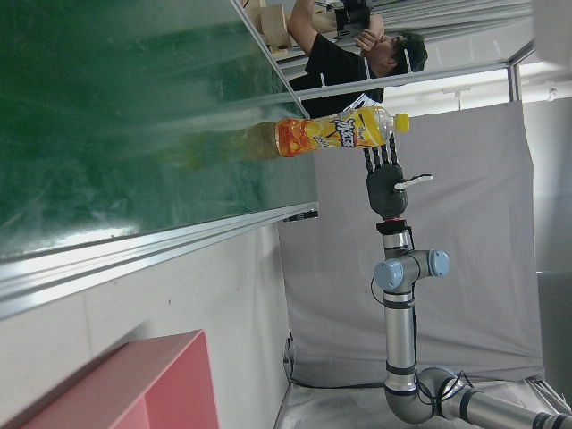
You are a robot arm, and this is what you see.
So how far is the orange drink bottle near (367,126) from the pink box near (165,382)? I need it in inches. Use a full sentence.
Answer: As the crow flies, the orange drink bottle near (367,126) to the pink box near (165,382) is 19.6 inches.
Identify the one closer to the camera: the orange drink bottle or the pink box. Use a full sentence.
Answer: For the orange drink bottle versus the pink box, closer to the camera is the pink box.
